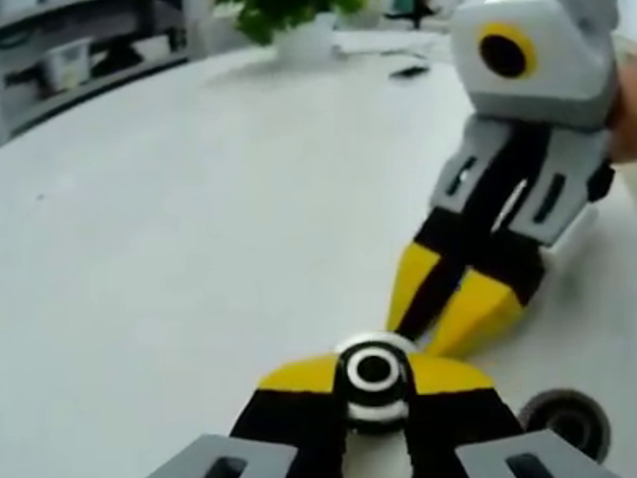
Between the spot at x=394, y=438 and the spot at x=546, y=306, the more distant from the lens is the spot at x=546, y=306.
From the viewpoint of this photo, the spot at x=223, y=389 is 14.2 cm away.
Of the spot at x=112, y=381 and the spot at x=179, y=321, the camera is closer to the spot at x=112, y=381.
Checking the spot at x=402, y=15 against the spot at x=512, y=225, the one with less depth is the spot at x=512, y=225.
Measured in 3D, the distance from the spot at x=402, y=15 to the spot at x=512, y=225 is 200.6 cm.
